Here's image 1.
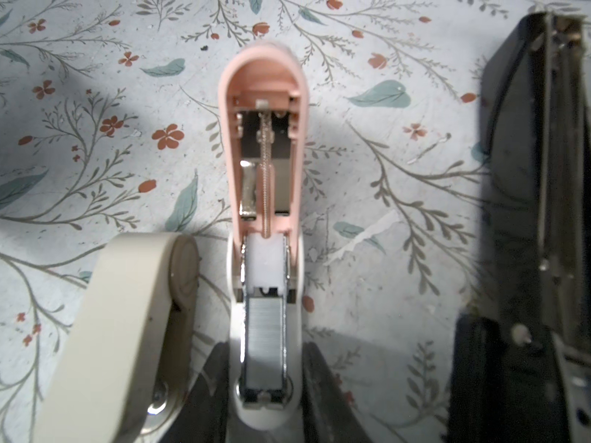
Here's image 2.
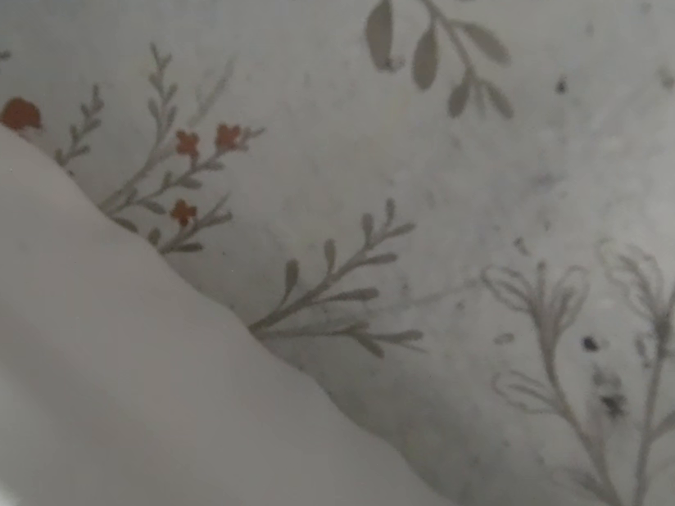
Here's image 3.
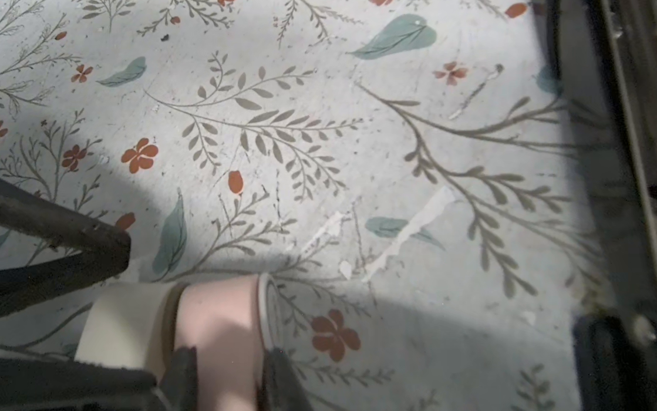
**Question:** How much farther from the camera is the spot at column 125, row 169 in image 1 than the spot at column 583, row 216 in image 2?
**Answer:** 3.2 centimetres

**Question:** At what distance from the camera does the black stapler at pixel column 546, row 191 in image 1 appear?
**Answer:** approximately 9.9 centimetres

